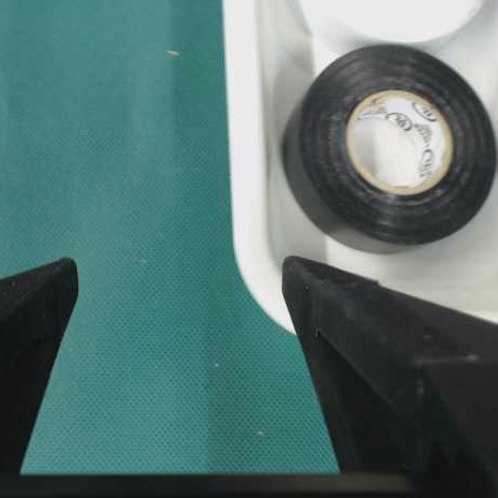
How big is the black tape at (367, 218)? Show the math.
Actual span ~ 6.9 cm
Opposite edges: (307, 95), (477, 211)
Apparent span = sqrt((477 - 307)**2 + (211 - 95)**2) = 206 px
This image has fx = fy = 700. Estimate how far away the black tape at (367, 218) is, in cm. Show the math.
Distance = focal length * actual span / apparent span = 700 * 6.9 / 206 = 23.4 cm
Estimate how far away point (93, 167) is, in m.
0.242
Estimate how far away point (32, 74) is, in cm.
24.7
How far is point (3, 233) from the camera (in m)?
0.234
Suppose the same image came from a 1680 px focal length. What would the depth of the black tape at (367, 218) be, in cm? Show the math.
Distance = focal length * actual span / apparent span = 1680 * 6.9 / 206 = 56.3 cm
